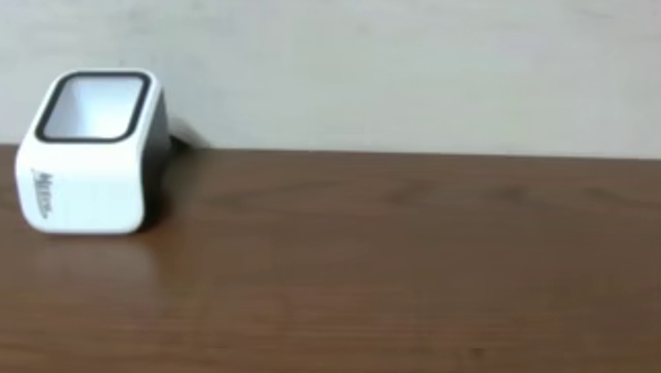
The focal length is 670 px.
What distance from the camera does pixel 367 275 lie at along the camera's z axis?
0.434 metres

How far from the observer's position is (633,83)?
0.562 m

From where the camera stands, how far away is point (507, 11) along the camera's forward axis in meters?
0.549

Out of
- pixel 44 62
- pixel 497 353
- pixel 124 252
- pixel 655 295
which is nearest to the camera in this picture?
pixel 497 353

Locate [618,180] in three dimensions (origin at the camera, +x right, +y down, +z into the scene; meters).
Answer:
(0.244, -0.005, 0.553)

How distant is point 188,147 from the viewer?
631mm

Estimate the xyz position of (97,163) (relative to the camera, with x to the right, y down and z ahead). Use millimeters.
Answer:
(-157, -14, 467)

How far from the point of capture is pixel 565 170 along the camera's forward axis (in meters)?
0.572

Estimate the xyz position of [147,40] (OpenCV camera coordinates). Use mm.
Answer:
(-154, -122, 591)

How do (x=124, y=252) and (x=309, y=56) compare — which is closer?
(x=124, y=252)

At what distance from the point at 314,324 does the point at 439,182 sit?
21.4cm

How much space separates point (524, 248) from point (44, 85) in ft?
1.443

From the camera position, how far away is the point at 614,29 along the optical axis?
545 mm

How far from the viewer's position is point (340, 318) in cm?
39.3

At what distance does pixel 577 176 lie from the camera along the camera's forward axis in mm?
559

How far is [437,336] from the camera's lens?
374 millimetres

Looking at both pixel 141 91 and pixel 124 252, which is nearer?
pixel 124 252

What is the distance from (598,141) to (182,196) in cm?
36.2

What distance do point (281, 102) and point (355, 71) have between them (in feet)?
0.235

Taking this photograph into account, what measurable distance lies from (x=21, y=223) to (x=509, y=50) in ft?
1.338

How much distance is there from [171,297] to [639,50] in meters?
0.419

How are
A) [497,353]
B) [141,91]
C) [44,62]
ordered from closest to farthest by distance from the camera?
[497,353] → [141,91] → [44,62]

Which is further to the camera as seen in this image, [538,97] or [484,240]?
[538,97]
